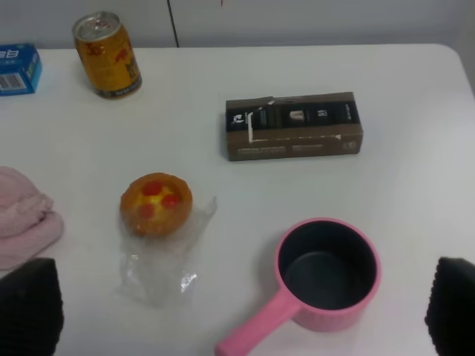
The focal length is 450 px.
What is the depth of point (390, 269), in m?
0.389
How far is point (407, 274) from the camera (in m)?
0.384
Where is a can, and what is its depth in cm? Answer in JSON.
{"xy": [107, 54], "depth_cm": 51.1}
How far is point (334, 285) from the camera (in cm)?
38.0
